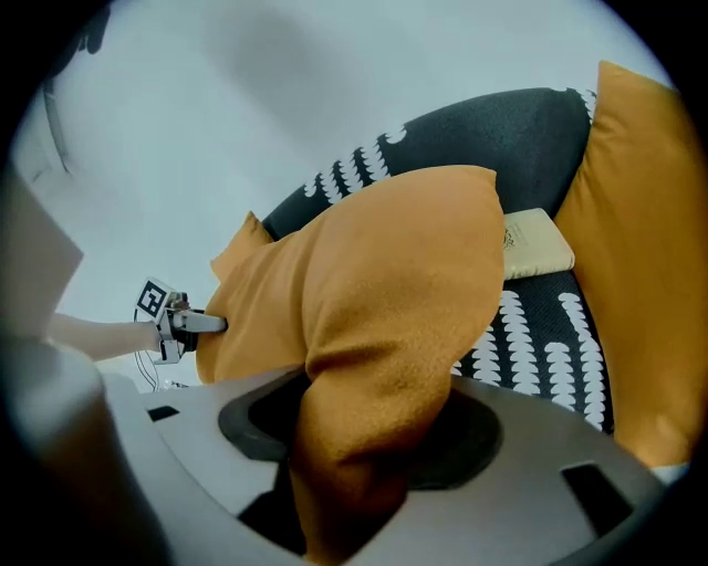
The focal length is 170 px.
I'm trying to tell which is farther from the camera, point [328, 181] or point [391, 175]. Point [328, 181]
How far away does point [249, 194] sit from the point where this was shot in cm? Roughly 51.5 cm
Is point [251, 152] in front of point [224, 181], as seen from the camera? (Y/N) Y
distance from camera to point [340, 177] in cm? Roughly 38.0 cm
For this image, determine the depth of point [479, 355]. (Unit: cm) Roughly 23.4 cm
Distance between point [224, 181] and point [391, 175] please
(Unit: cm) Roughly 61.0 cm
